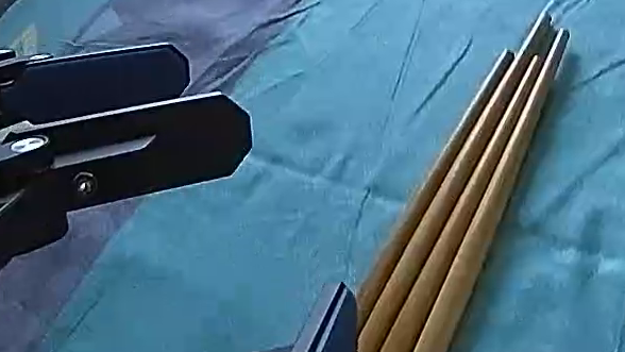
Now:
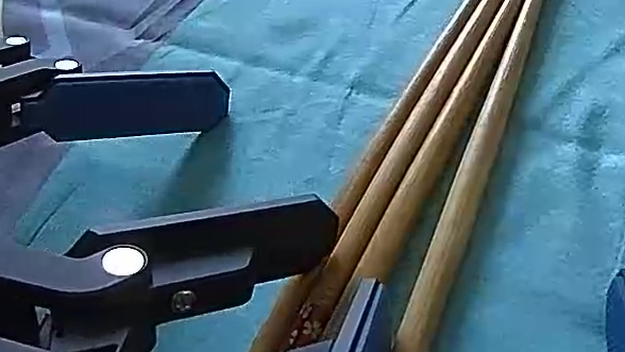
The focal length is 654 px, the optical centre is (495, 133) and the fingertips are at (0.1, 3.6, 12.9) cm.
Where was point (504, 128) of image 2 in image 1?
[499, 224]
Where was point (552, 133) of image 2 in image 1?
[552, 237]
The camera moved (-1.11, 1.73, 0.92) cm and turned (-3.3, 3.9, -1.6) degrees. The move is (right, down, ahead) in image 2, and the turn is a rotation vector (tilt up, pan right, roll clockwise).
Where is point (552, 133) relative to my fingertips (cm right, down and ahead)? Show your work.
In image 1: (552, 237)
Lens distortion: small
Corrected for the turn = (552, 237) rotated by (3.3, -3.9, 1.6) degrees = (505, 199)
Parallax in y = 199 - 133 = 66 px
Pixels from centre = 199 - 133 = 66 px
Depth = (focal length * move down - pixels from centre * move ahead) / parallax = (654 * 1.73 - 66 * 0.92) / 66 = (1131.42 - 60.72) / 66 = 1070.7 / 66 = 16.2 cm
Right of the camera = (x - centre x) * depth / focal length = (552 - 495) * 16.2 / 654 = 1.4 cm
Down from the camera = (y - centre y) * depth / focal length = (133 - 133) * 16.2 / 654 = 0.0 cm
From the fingertips = (right, down, depth) - fingertips = (1.4, 0.0, 16.2) - (0.1, 3.6, 12.9) = (1.3, -3.6, 3.3) cm
Between the fingers? no
